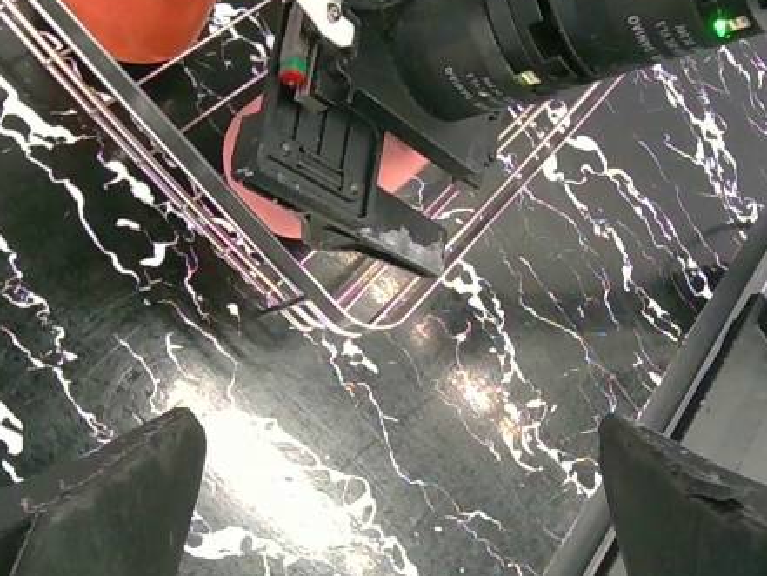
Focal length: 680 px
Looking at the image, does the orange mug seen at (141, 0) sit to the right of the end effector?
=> No.
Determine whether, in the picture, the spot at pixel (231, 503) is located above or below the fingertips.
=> Below.
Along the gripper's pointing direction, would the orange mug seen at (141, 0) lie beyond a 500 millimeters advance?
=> No.
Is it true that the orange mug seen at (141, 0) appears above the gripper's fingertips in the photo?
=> Yes.
